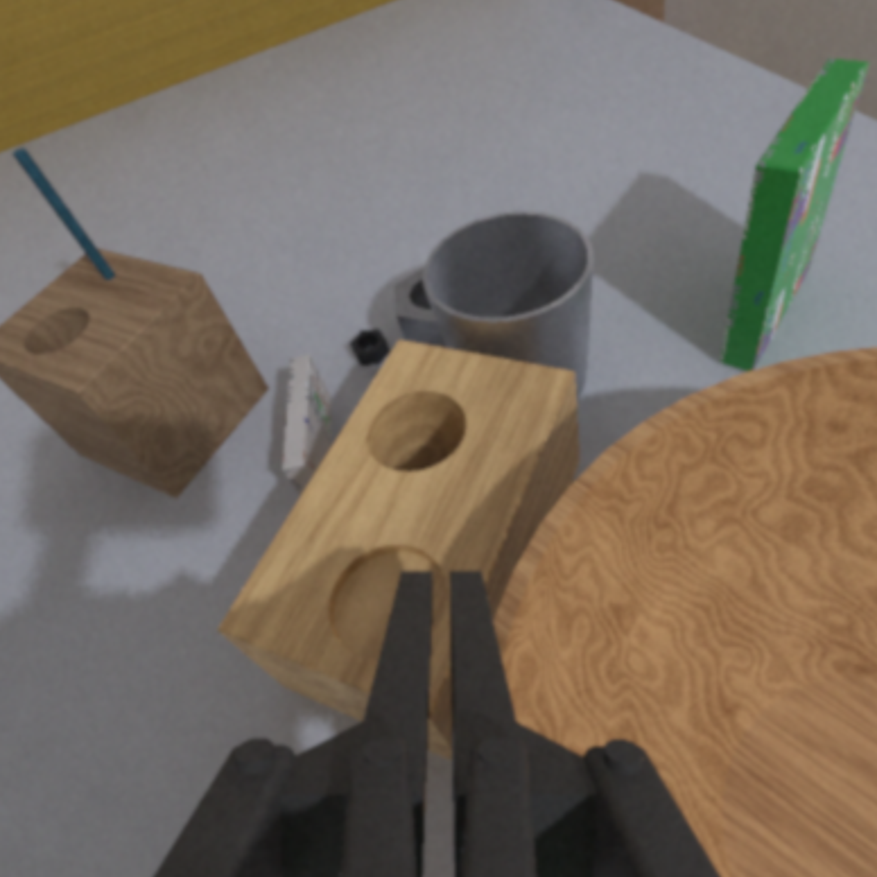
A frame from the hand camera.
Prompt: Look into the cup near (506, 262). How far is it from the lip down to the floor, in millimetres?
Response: 60

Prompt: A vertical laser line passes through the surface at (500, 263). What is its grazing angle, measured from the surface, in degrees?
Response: 4

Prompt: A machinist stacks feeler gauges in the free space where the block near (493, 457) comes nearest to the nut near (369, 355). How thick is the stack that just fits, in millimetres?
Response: 47

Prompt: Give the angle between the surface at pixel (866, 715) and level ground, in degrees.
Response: 0

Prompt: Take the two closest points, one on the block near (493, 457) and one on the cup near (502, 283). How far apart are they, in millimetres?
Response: 5

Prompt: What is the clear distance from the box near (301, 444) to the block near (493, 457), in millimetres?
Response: 21

